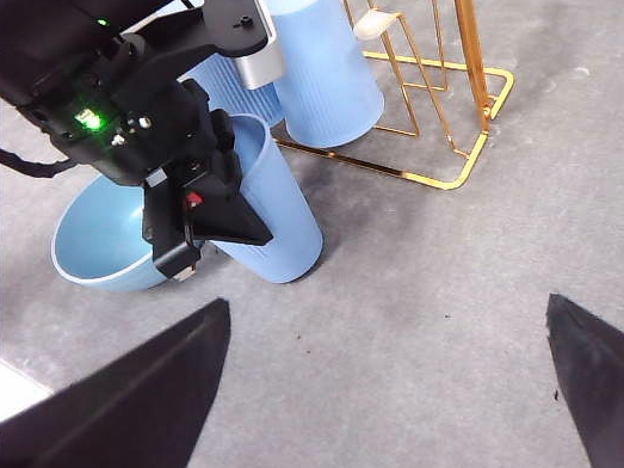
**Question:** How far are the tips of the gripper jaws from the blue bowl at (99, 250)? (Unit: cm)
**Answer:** 39.8

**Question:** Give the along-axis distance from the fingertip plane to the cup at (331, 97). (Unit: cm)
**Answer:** 28.0

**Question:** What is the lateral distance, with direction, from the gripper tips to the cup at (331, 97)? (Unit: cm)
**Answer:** 4.0 left

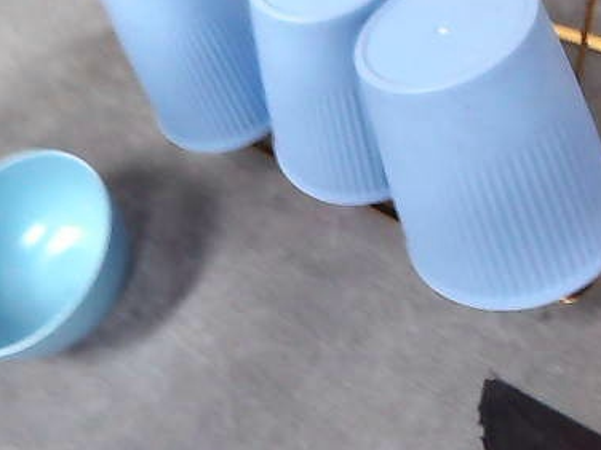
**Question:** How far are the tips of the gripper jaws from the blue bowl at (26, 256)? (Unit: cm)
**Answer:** 32.6

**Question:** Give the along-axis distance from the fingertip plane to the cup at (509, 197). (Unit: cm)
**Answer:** 11.5

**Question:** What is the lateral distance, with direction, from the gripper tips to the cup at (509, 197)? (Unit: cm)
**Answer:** 9.3 right

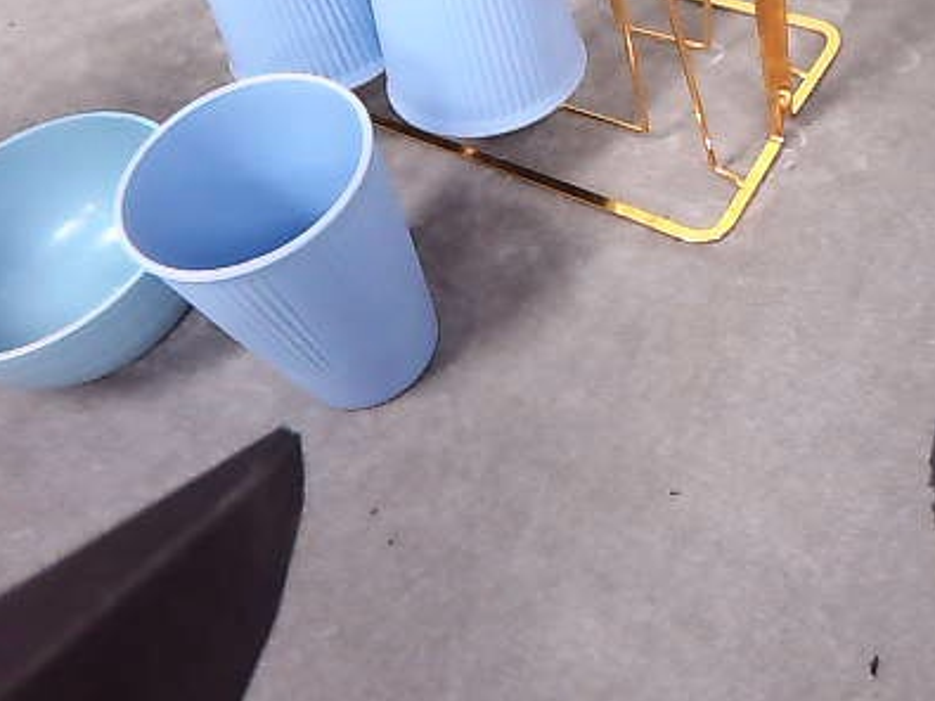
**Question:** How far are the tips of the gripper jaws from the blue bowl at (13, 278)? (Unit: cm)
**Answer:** 40.5

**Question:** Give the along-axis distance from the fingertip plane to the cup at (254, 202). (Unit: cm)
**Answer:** 24.6

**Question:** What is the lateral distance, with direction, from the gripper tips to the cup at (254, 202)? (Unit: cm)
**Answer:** 12.6 left

